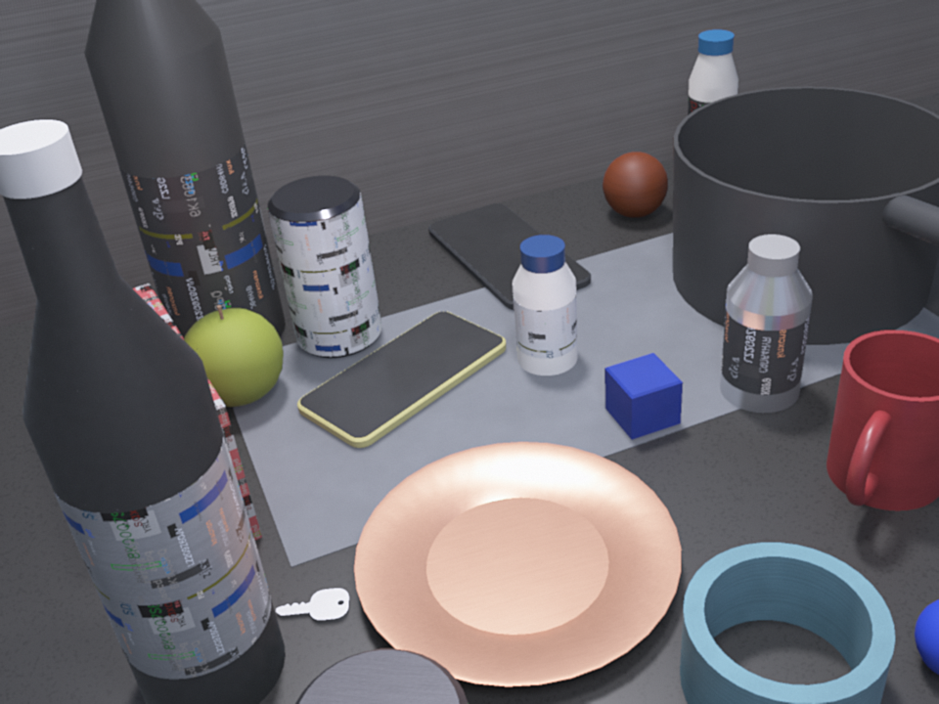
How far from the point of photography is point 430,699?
472mm

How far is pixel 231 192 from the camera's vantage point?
2.309 feet

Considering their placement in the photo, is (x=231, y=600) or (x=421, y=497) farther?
(x=421, y=497)

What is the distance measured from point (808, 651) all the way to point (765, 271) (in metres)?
0.228

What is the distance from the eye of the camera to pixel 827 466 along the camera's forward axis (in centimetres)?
62.4

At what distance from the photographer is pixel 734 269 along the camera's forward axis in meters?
0.719

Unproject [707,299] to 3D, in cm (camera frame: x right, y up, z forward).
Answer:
(17.7, 3.9, 75.5)

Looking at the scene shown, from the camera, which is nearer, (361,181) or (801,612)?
(801,612)

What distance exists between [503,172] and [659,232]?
0.399 m

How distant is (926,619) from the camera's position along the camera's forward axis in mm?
490

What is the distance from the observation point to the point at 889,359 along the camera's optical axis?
607 millimetres

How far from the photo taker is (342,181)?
728 mm

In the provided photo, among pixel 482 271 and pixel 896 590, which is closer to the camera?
pixel 896 590

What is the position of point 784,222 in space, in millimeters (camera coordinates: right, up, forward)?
(209, 86, 676)

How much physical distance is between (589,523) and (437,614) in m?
0.108

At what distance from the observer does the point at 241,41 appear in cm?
104.7

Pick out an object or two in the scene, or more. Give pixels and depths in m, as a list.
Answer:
- pot (812, 163): 0.847 m

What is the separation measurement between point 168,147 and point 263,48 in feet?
1.422
